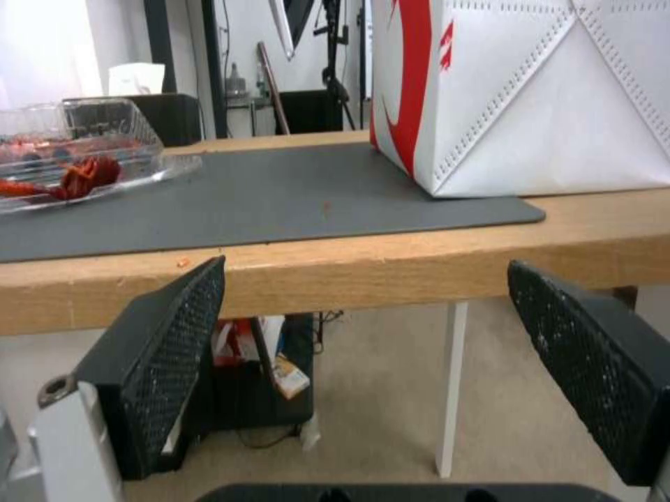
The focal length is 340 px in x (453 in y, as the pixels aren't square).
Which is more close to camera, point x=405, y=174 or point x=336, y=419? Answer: Point x=405, y=174 is nearer.
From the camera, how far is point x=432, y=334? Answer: Its depth is about 158.2 centimetres.
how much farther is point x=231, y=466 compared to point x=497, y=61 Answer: Depth difference is 83.9 centimetres.
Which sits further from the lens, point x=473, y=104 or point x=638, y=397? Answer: Point x=473, y=104, it's more distant.
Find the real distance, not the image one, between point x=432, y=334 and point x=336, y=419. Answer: It's about 61.1 centimetres.
